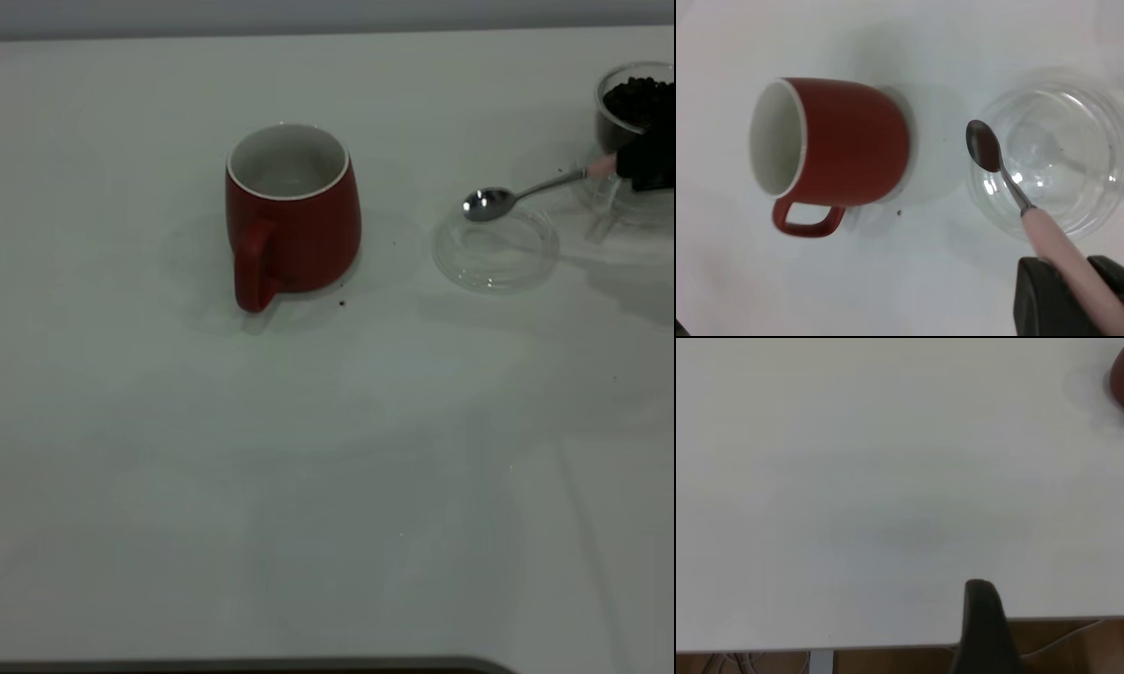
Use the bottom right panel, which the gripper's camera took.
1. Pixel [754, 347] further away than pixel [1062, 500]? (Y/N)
Y
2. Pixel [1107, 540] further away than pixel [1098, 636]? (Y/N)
N
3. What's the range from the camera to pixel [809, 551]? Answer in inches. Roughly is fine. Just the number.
19
